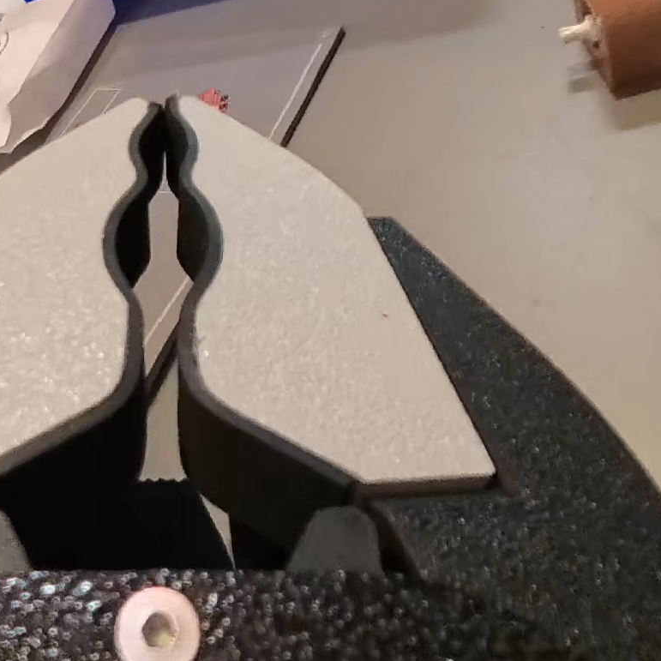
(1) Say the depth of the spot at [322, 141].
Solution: Close to 24.2 centimetres.
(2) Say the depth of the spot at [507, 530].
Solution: Close to 7.0 centimetres.
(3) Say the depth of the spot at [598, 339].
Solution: Close to 17.9 centimetres.
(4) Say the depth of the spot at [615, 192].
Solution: Close to 19.7 centimetres.
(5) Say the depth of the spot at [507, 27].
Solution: Close to 24.3 centimetres.
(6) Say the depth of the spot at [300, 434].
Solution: Close to 7.2 centimetres.
